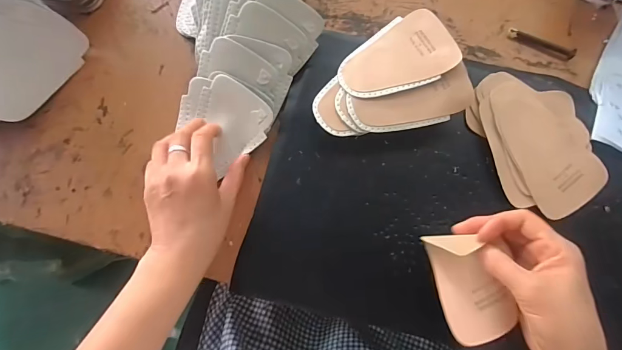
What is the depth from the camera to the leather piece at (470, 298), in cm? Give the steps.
Edges: (452, 234), (488, 343)
Physical size parallel to the image plane: about 10.1 cm
Apparent size = sqrt((488 - 452)^2 + (343 - 234)^2) = 115 px
Focal length: about 360 px
Depth = focal length * physical size / apparent size = 360 * 10.1 / 115 = 31.6 cm
